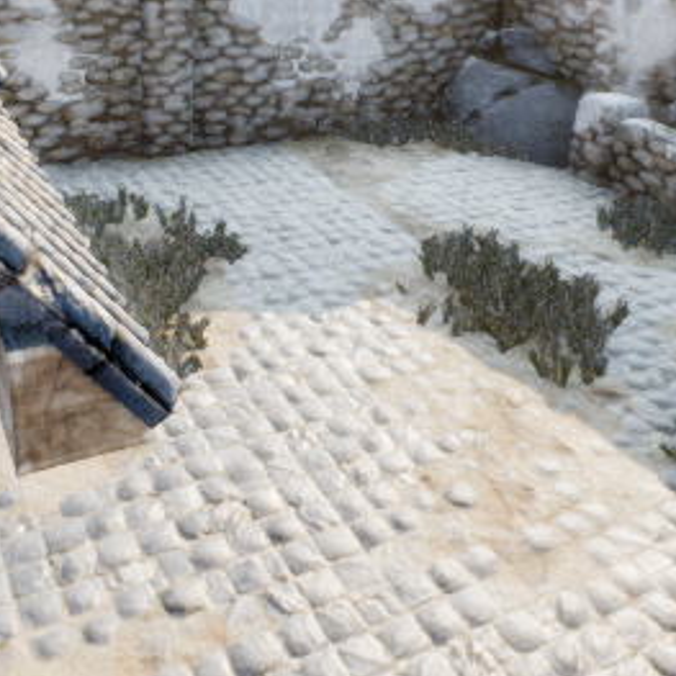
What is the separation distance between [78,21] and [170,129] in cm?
195

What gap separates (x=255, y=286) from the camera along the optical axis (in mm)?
8272

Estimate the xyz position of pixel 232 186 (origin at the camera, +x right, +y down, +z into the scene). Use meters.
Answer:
(-1.38, -2.02, 10.55)

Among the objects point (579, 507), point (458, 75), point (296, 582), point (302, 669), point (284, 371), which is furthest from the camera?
point (458, 75)

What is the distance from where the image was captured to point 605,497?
19.9ft

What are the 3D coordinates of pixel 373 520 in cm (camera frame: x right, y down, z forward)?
(23, 113, 569)

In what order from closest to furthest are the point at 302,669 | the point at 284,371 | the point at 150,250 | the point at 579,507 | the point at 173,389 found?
the point at 173,389 → the point at 302,669 → the point at 579,507 → the point at 284,371 → the point at 150,250

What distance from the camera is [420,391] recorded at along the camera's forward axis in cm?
696

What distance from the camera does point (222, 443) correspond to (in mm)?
6211

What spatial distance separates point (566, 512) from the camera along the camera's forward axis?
19.4 feet

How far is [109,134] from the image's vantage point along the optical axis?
428 inches

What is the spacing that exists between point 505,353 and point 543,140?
5.88 meters

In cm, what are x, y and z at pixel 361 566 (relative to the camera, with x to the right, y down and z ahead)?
(13, 133, 536)

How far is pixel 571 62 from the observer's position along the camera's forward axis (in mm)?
12279

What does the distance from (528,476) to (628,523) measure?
27.6 inches

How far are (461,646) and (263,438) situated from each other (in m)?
2.05

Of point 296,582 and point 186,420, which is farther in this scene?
point 186,420

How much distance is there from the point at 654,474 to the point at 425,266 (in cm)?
324

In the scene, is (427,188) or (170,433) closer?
(170,433)

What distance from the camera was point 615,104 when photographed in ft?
36.1

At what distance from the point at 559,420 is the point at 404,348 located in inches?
57.5

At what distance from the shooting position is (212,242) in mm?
8822

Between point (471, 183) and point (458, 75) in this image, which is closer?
point (471, 183)
